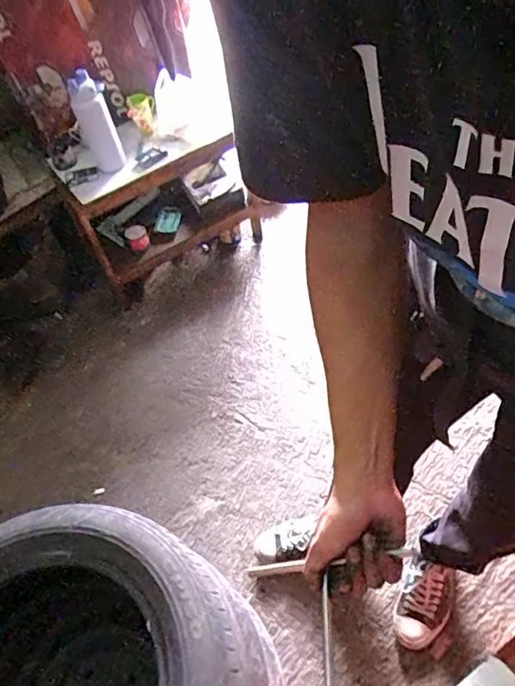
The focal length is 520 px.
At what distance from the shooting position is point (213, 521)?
1336 millimetres

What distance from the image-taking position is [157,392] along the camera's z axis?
1610mm

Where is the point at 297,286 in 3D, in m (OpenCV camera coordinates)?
(0.143, -0.202, 1.869)

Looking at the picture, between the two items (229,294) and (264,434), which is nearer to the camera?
(264,434)

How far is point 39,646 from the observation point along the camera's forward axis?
85.7 cm

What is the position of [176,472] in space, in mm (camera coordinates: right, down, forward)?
(-223, 359, 1444)

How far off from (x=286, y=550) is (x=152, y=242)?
1.089 meters

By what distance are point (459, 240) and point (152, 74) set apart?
5.349 feet

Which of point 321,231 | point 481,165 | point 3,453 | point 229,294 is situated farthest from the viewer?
point 229,294

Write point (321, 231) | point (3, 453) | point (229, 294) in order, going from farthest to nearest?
1. point (229, 294)
2. point (3, 453)
3. point (321, 231)

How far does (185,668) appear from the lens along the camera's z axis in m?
0.668

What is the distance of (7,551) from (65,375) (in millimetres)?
852

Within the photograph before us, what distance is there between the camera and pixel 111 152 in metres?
1.518

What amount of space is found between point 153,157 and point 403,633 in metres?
1.438

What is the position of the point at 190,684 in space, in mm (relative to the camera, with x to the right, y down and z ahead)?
(-84, 427, 653)

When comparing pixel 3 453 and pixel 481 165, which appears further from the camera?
pixel 3 453

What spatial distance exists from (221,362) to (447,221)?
1.358 meters

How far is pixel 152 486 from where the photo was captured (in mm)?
1425

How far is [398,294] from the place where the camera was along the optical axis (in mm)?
506

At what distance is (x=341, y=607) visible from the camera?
1.157 meters

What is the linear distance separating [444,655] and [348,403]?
874mm

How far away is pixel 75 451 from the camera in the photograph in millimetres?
1525

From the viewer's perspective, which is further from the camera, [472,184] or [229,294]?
[229,294]
